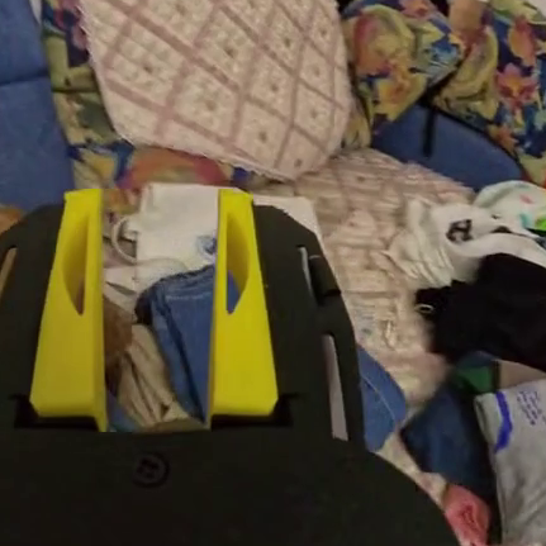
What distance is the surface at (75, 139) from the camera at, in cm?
59.7 cm
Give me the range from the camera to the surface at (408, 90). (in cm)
101.0 cm
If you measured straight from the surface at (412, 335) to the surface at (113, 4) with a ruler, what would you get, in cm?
90.4 cm
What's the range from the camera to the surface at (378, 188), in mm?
1022 mm
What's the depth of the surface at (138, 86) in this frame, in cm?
60.2 cm
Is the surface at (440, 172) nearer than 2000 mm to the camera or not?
yes
